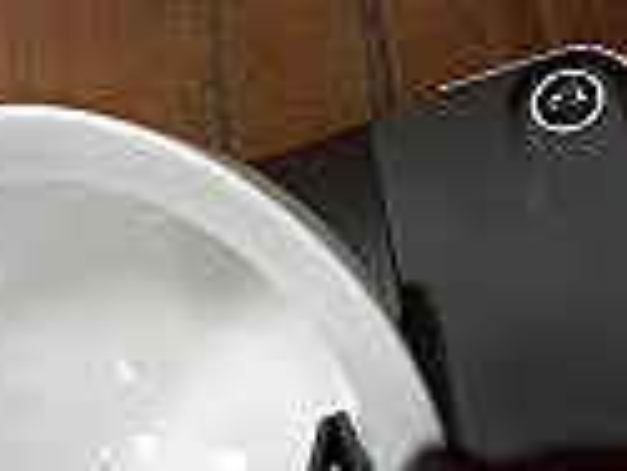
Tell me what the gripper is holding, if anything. Nothing can be seen clearly held in the gripper, though a dark tip at the bottom overlaps the white round object.
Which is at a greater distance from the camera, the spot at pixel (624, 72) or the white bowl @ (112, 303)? Ranking the spot at pixel (624, 72) and the white bowl @ (112, 303) by depth, the farther comes out as the spot at pixel (624, 72).
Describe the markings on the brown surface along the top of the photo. It has dark, roughly vertical lines or grooves running across it.
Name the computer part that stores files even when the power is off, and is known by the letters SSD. Solid-state drive
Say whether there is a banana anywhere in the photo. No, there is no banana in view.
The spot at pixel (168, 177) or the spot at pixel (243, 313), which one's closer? In this photo, of the spot at pixel (243, 313) and the spot at pixel (168, 177), the one closer to the camera is the spot at pixel (168, 177).
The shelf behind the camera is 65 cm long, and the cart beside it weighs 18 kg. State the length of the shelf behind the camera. The shelf behind the camera is 65 cm long.
